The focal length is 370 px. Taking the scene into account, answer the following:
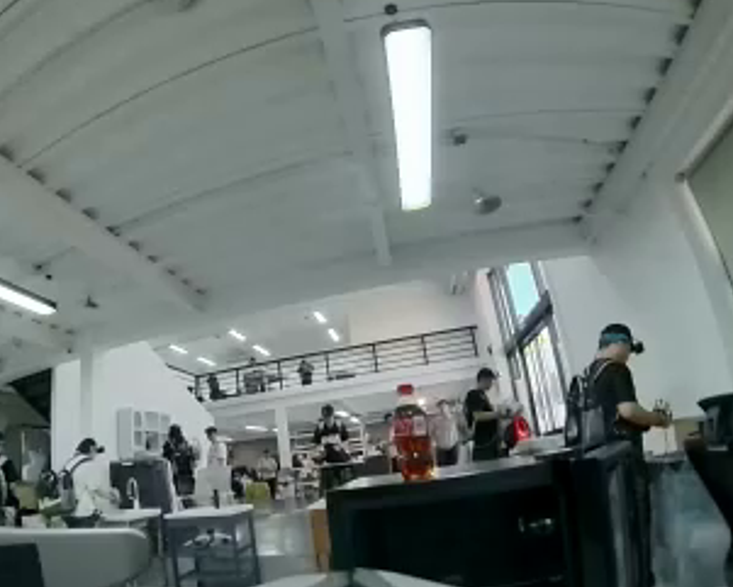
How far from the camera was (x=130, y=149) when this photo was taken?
1.927 metres

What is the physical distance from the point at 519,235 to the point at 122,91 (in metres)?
3.131

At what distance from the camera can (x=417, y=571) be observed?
0.476 meters

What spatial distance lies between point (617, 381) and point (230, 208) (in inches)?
104.00

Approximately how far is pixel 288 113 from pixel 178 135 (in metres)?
0.615

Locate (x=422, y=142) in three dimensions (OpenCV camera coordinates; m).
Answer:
(0.282, -0.772, 1.896)

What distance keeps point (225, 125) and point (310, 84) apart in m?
0.513

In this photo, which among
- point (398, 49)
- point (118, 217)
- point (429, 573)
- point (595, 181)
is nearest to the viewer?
point (429, 573)

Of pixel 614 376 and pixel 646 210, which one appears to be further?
pixel 646 210

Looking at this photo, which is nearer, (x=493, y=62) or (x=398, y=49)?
(x=398, y=49)

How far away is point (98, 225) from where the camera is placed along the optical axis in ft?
7.730

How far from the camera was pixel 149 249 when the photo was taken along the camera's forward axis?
2.764 m

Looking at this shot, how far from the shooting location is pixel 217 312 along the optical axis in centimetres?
350.3

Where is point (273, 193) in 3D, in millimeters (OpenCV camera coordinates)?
(-624, -700, 2551)

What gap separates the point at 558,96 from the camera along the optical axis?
2084mm

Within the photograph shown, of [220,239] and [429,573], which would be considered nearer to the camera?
[429,573]

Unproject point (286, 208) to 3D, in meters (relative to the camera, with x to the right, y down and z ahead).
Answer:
(-0.575, -0.631, 2.714)

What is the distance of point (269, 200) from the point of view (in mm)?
2613

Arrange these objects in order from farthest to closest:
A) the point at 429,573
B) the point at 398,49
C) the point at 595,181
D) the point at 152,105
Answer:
the point at 595,181, the point at 152,105, the point at 398,49, the point at 429,573

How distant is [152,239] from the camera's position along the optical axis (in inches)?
105.33

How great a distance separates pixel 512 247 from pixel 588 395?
1.835m

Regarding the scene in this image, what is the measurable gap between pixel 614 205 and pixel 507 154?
104.6 centimetres

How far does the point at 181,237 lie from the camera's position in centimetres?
273.8
